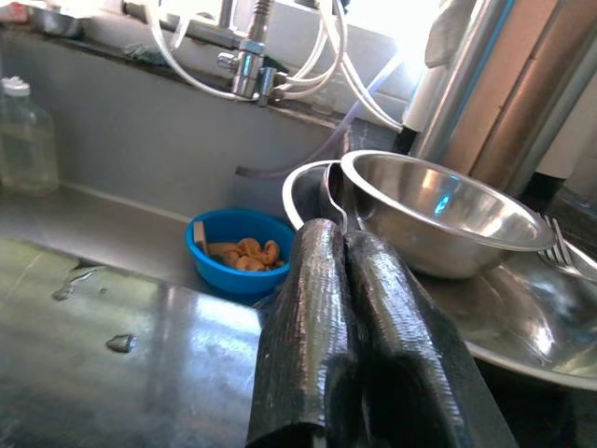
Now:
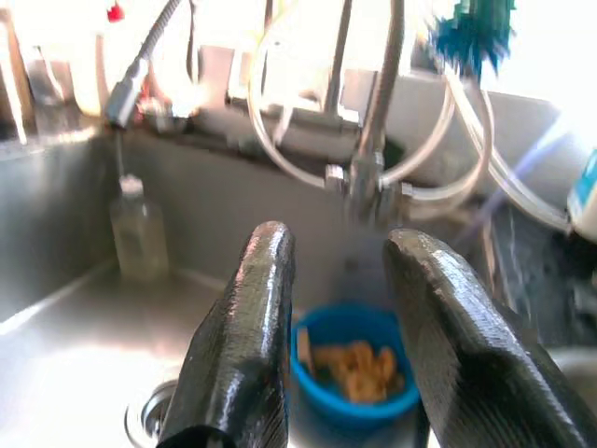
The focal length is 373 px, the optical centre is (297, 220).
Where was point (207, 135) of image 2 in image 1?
[101, 44]
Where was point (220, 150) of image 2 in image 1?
[115, 58]
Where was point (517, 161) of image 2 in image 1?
[368, 82]
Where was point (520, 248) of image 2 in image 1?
[367, 141]
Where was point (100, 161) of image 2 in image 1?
out of view
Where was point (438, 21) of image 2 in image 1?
out of view
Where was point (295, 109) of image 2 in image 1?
[191, 21]
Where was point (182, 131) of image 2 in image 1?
[73, 36]
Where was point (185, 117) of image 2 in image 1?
[76, 18]
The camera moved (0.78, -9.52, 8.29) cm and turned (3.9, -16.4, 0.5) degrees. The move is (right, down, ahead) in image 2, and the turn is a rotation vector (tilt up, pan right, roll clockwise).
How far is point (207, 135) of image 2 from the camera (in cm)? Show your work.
Match in image 1: (101, 44)
Lens distortion: small
Corrected for the turn = (101, 44) rotated by (-3.9, 16.4, -0.5) degrees = (224, 90)
Parallax in y = 90 - 135 = -45 px
Pixels from centre = 90 - 220 = -130 px
Depth = (focal length × move down - pixels from centre × move ahead) / parallax = (373 × (-9.52) - (-130) × 8.29) / (-45) = (-3550.96 - (-1077.7)) / (-45) = -2473.26 / (-45) = 55.0 cm
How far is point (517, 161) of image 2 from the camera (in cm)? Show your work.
Match in image 1: (368, 82)
Lens distortion: small
Corrected for the turn = (368, 82) rotated by (-3.9, 16.4, -0.5) degrees = (484, 97)
Parallax in y = 97 - 161 = -64 px
Pixels from centre = 97 - 220 = -123 px
Depth = (focal length × move down - pixels from centre × move ahead) / parallax = (373 × (-9.52) - (-123) × 8.29) / (-64) = (-3550.96 - (-1019.67)) / (-64) = -2531.29 / (-64) = 39.6 cm
